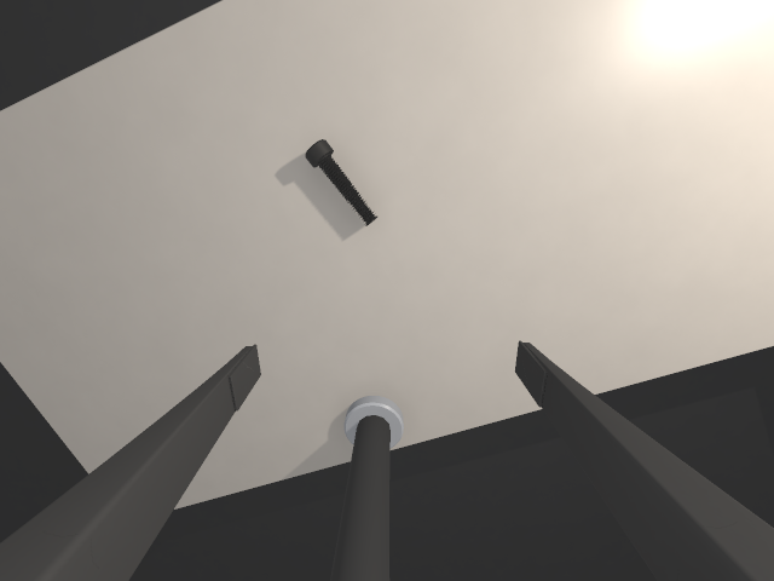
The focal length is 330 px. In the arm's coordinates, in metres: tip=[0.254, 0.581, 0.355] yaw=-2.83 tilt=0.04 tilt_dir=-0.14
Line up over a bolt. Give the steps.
Bolt: pixel (336, 176)
Going straight down, the gripper lands at: (394, 239)
Offset right in the picture ≈ -0.066 m
Offset up in the picture ≈ 0.078 m
Picture right, in the arm's axes = (cos(yaw), sin(yaw)) = (cos(-2.83), sin(-2.83)) = (-0.952, -0.307)
Picture up, in the arm's axes = (-sin(yaw), cos(yaw)) = (0.307, -0.952)
Move = offset right × picture right + offset up × picture up = -0.066 × (-0.952, -0.307) + 0.078 × (0.307, -0.952) = (0.087, -0.054) m
Target = tip + move = (0.254, 0.581) + (0.087, -0.054) = (0.341, 0.527) m
Distance to move = √(0.087² + (-0.054)²) = 0.102 m
Lined up to begin with (within 0.02 m)? 0.102 ≥ 0.02, so no
